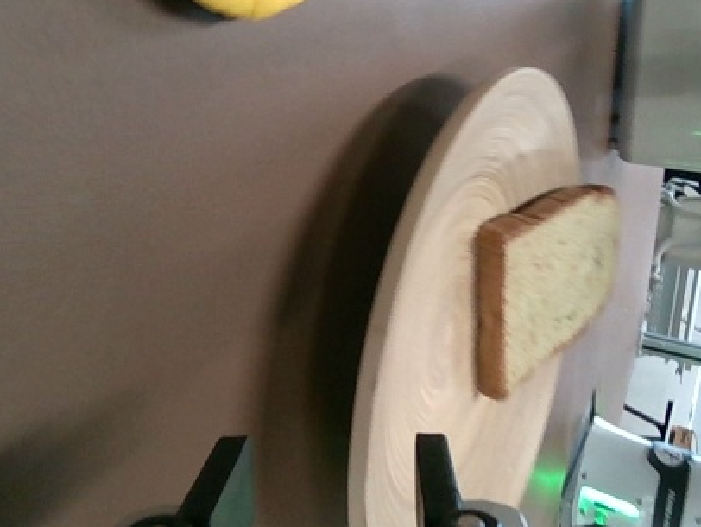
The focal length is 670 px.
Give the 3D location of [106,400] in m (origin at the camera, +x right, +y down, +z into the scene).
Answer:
(-0.066, 0.037, 0.186)

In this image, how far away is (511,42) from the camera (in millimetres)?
421

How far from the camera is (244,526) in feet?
0.523

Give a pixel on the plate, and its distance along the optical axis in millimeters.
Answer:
(415, 367), 323 millimeters

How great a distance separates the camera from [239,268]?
225mm

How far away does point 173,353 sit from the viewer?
20.6 cm

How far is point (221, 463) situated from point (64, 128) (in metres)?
0.085

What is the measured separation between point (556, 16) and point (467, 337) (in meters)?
0.277

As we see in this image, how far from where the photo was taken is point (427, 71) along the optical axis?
32.0cm

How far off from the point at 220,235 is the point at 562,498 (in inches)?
32.18

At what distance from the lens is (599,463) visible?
93.3 cm

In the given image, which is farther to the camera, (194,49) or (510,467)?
(510,467)

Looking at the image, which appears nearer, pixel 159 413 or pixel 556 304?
pixel 159 413

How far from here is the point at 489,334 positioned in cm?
39.3

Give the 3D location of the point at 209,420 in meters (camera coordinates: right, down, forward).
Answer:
(-0.046, 0.052, 0.227)

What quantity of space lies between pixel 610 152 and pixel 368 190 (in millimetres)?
606

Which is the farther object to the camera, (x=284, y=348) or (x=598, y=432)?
(x=598, y=432)

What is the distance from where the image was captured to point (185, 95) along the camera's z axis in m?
0.189
